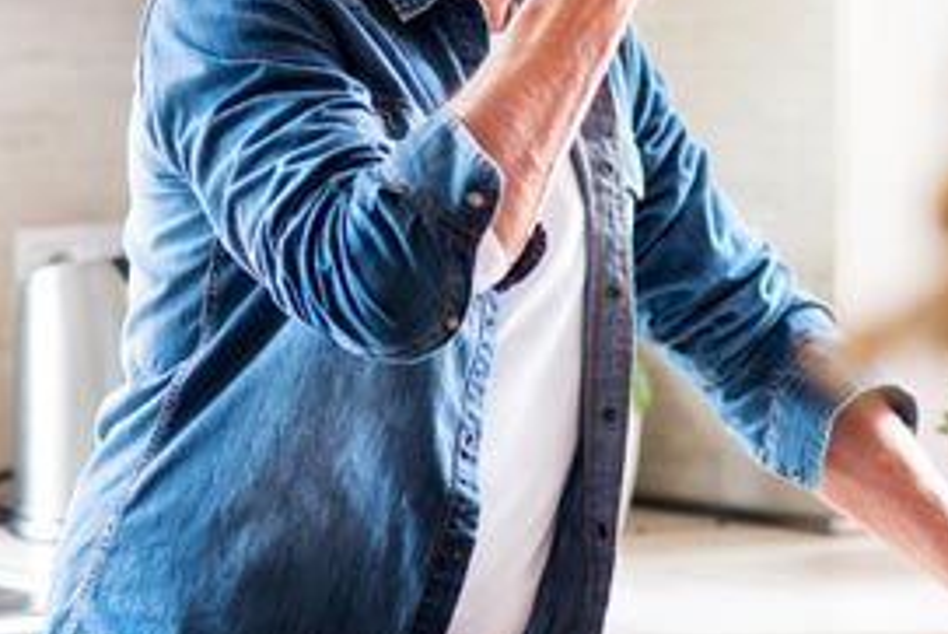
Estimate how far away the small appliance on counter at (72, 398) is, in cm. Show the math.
Edge pixels: (54, 225), (52, 542)
Actual size ≈ 28.7 cm
Size in the image = sqrt((54 - 52)^2 + (542 - 225)^2) = 317 px
Focal length ≈ 3190 px
Distance from the camera = focal length * actual size / size in the image = 3190 * 28.7 / 317 = 288.8 cm
